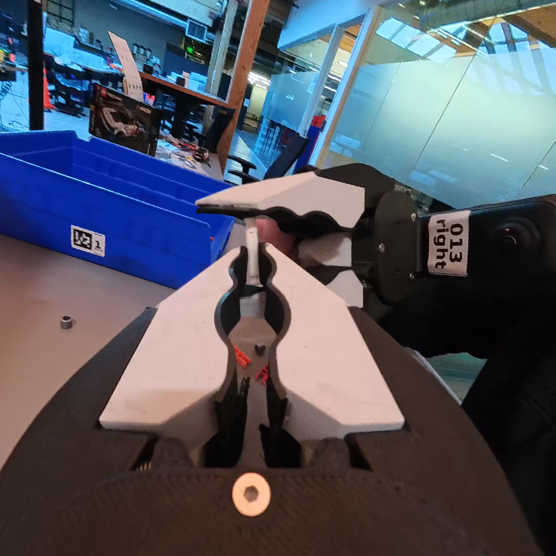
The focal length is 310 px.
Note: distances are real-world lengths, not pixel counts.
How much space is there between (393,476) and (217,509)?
1.22 inches

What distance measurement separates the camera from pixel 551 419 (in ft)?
0.933

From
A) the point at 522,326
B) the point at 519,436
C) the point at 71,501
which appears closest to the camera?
the point at 71,501

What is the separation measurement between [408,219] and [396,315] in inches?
9.55

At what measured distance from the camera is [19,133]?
14.58 inches

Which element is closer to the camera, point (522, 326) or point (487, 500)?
point (487, 500)

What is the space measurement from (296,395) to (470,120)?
2880mm

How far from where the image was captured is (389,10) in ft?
11.594

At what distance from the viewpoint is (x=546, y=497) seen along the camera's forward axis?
0.889 ft

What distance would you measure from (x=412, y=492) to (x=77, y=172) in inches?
23.92

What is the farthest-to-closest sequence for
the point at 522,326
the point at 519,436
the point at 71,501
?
the point at 522,326
the point at 519,436
the point at 71,501

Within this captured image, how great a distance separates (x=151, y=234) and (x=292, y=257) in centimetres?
20.2

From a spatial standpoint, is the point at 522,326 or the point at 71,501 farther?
the point at 522,326

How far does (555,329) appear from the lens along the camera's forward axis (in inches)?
12.61

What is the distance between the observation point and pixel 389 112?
3.112m

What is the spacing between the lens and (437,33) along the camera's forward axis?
321.5 centimetres

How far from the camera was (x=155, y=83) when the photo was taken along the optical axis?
240.7 centimetres

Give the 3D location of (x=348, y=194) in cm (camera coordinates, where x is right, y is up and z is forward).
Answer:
(3.8, 4.7, 17.8)

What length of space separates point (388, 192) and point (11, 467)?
20.4 cm

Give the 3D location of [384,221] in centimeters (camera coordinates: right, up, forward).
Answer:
(6.4, 3.5, 19.6)

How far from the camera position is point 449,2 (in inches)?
128.37

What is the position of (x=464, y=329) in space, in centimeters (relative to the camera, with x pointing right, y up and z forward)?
(23.3, -6.4, 41.2)
